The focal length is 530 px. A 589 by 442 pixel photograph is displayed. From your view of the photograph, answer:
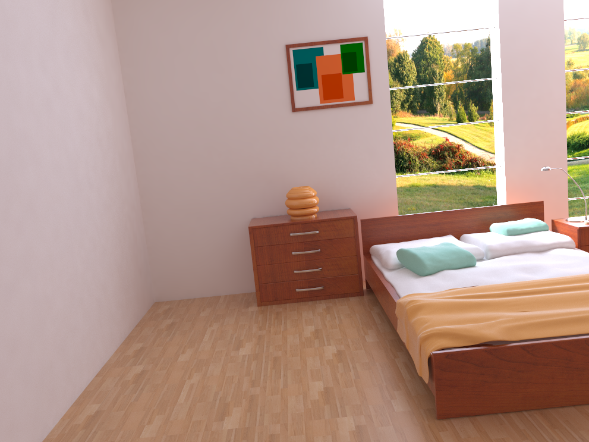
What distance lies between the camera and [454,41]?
6136mm

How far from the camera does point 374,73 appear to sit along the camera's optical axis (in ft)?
13.7

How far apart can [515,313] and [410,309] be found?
0.49 m

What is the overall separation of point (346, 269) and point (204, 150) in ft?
4.85

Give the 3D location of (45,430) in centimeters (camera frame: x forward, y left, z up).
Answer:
(241, 114, -96)

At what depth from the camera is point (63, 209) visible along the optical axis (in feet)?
9.32

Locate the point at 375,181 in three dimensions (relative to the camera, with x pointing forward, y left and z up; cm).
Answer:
(429, -66, 32)

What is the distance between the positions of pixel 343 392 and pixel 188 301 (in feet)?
6.90

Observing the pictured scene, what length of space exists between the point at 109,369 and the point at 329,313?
1.48m

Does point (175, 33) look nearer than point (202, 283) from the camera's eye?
Yes

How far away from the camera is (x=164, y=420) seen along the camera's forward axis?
2.45 metres

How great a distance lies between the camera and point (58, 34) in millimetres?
3002

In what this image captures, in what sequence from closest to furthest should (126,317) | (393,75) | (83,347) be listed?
(83,347)
(126,317)
(393,75)

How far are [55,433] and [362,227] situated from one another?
2508 mm

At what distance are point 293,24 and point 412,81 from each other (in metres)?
2.54

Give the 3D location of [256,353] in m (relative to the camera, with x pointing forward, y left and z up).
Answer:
(3.12, 0.22, -0.78)

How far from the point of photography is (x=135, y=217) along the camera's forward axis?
4.12 metres

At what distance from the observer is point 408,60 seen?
6185 millimetres

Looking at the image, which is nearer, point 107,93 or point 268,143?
point 107,93

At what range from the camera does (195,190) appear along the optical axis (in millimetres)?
4277

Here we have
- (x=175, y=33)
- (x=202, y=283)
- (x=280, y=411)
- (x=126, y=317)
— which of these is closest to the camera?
(x=280, y=411)

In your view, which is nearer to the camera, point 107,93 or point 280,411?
point 280,411

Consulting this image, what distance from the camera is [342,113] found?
13.8ft
